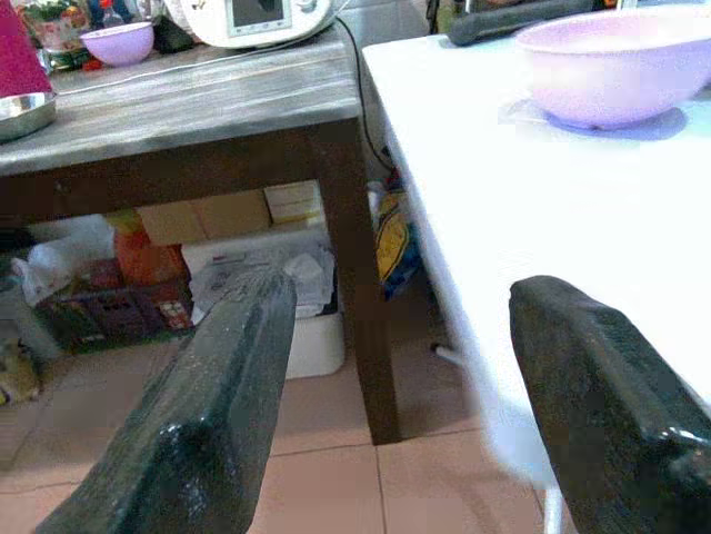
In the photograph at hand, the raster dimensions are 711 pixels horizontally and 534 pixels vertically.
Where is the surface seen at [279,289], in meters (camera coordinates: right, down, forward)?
(-0.015, 0.007, 0.090)

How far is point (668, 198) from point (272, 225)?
970 millimetres

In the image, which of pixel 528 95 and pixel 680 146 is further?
pixel 528 95

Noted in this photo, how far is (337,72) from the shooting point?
60.2cm

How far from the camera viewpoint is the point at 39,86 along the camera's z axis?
0.78 meters

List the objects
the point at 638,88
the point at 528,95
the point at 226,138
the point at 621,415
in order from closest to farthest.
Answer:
the point at 621,415, the point at 638,88, the point at 528,95, the point at 226,138

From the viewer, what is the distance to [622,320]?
0.07m

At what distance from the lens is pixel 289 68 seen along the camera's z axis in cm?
66.6

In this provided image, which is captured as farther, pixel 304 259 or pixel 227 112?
pixel 304 259

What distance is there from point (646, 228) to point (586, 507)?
0.20 meters

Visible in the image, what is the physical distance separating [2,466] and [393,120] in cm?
118.5

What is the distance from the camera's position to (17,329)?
1.17 metres

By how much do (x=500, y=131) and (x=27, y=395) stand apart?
135.0 cm

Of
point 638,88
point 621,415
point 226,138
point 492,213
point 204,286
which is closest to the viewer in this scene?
point 621,415

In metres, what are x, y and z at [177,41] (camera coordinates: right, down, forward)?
(-0.379, -0.451, 0.952)

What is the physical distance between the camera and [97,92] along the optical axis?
73.2 centimetres

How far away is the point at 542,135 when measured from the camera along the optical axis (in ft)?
1.15

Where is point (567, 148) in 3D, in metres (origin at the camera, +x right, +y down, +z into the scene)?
(0.152, -0.077, 0.326)

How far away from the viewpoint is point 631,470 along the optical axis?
60 mm

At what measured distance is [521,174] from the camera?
0.30 metres

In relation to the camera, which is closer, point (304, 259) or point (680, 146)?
point (680, 146)

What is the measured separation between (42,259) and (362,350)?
93.1cm
